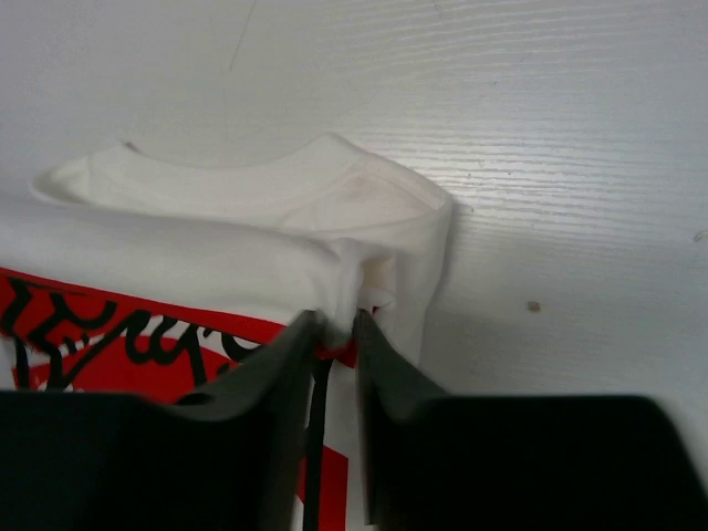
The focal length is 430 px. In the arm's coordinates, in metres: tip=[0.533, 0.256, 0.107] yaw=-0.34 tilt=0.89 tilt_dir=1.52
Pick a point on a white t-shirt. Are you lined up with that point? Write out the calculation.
White t-shirt: at (285, 248)
Spot straight below the gripper: (370, 307)
Offset right in the picture: about -0.032 m
Offset up in the picture: about 0.025 m
Picture right, in the arm's axes = (cos(yaw), sin(yaw)) = (cos(-0.34), sin(-0.34)) = (0.943, -0.333)
Picture up, in the arm's axes = (-sin(yaw), cos(yaw)) = (0.333, 0.943)
Move = offset right * picture right + offset up * picture up = -0.032 * (0.943, -0.333) + 0.025 * (0.333, 0.943) = (-0.022, 0.034) m
Target = tip + move = (0.533, 0.256) + (-0.022, 0.034) = (0.511, 0.290) m
Length of the move = sqrt((-0.022)^2 + 0.034^2) = 0.040 m
Lined up (within 0.02 m)? 0.040 >= 0.02, so no
